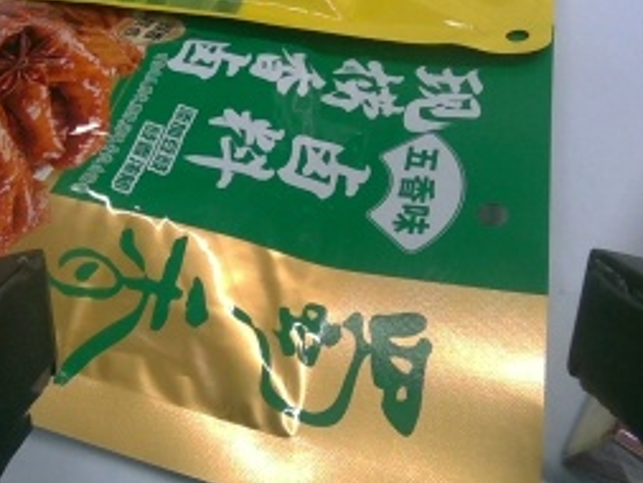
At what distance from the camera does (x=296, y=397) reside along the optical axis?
129 mm

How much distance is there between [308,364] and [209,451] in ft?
0.099

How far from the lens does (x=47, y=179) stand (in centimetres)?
15.3

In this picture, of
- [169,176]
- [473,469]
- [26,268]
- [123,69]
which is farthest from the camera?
[123,69]

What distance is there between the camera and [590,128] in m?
0.183

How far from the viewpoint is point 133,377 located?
0.427 feet

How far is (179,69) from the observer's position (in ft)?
0.585

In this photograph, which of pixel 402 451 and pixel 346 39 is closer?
pixel 402 451

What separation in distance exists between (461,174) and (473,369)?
5.7cm

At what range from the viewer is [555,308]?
15.2 cm

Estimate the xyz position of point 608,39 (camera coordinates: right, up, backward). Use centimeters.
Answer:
(10.0, 7.1, -20.5)

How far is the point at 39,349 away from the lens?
0.080m

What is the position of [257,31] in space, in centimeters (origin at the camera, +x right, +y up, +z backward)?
(-2.3, 7.4, -19.2)

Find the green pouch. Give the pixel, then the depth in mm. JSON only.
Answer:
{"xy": [298, 189], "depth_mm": 157}

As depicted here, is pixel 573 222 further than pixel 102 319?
Yes

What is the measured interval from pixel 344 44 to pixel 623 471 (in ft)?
0.477

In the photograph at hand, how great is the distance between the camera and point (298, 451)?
0.406 ft

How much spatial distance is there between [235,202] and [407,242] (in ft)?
0.158
